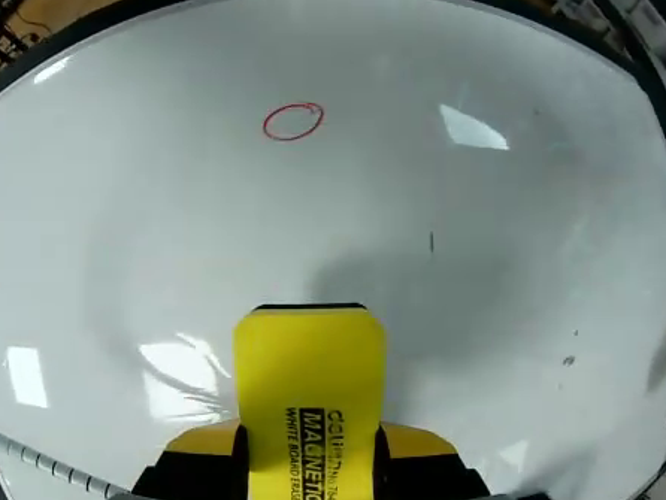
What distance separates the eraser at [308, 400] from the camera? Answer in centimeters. 8.6 centimeters
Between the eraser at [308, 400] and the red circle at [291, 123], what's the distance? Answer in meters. 0.157 meters
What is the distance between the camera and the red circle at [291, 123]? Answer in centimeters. 18.1 centimeters
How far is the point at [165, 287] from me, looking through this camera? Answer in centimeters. 16.3 centimeters
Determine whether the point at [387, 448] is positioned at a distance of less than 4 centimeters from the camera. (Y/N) N
